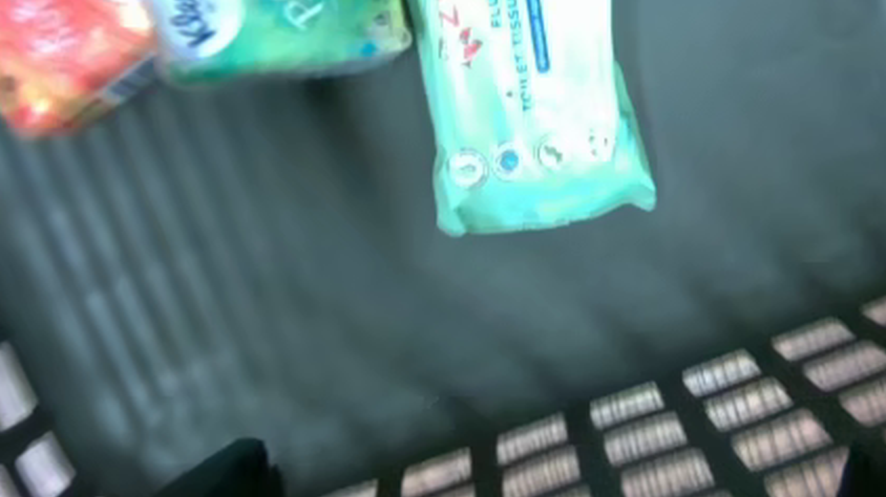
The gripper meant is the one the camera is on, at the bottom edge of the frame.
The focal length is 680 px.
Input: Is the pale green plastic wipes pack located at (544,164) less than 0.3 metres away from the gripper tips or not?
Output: Yes.
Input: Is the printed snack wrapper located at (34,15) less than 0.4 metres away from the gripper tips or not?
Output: Yes.
